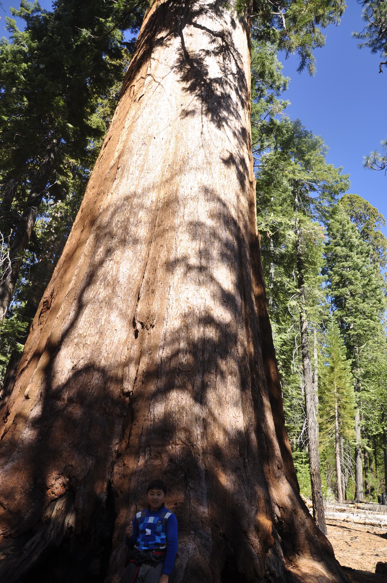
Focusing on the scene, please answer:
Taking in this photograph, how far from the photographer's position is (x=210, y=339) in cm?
254

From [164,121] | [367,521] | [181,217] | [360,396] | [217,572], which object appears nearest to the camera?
[217,572]

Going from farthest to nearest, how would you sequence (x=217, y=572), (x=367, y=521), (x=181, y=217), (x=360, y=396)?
1. (x=360, y=396)
2. (x=367, y=521)
3. (x=181, y=217)
4. (x=217, y=572)

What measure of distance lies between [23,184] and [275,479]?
1331 centimetres

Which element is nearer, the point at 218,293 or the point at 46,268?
the point at 218,293

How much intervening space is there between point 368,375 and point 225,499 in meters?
29.5

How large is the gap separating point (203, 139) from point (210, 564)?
3187mm

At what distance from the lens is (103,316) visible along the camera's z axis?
2.65m

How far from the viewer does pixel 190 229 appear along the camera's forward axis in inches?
115

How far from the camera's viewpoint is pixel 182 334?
8.22ft

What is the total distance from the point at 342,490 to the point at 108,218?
1040 inches

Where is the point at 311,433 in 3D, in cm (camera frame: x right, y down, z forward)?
(388, 467, 1242)

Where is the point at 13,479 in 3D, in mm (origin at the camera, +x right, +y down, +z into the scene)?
(-1022, 1071, 2145)

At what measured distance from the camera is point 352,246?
101ft

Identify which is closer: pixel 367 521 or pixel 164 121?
pixel 164 121

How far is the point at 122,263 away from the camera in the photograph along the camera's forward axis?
9.40 ft

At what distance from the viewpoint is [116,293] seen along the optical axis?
2742 millimetres

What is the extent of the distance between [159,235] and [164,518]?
1.90 m

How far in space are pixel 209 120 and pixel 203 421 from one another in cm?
279

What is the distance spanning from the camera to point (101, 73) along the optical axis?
12.1 m

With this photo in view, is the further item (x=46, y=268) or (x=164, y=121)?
(x=46, y=268)

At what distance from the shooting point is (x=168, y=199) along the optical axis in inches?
122

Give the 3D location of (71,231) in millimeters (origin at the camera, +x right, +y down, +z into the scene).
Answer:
(-1200, -589, 3709)
